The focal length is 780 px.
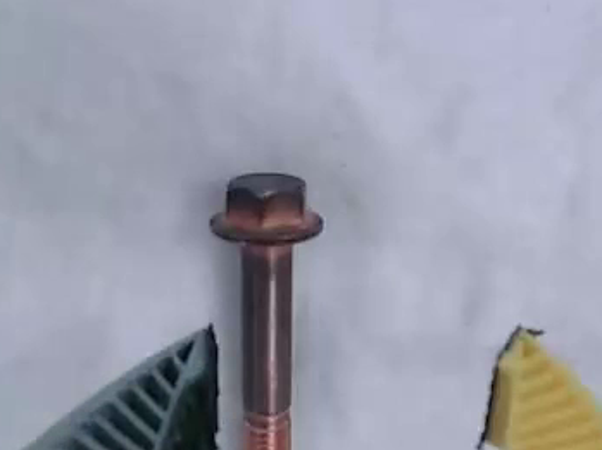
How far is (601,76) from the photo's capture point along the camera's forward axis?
163 millimetres

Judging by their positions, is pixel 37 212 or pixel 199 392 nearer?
pixel 199 392

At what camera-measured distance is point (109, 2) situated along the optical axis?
15.2 cm

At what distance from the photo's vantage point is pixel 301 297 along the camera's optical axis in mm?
165

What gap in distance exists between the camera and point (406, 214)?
16.4 centimetres

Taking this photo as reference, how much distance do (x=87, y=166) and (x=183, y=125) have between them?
0.021 m

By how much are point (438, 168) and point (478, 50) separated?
0.082 ft

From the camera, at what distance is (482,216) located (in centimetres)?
16.6

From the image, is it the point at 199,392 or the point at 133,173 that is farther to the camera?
the point at 133,173

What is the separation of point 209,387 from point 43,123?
0.069 m

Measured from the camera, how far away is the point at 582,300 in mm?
171

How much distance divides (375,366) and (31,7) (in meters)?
0.102

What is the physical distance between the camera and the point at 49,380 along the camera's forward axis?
0.531 feet

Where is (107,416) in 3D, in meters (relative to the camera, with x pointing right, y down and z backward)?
(-0.026, 0.026, -0.104)

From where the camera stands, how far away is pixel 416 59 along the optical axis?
0.159 metres

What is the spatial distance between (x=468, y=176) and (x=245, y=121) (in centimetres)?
4.8

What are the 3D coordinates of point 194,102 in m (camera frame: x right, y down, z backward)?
(-0.022, -0.025, -0.156)

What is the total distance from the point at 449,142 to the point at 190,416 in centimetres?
8.3

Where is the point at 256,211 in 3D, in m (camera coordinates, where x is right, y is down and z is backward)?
(-0.009, -0.003, -0.148)

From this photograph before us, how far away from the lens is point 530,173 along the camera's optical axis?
165 mm

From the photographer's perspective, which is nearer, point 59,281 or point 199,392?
point 199,392
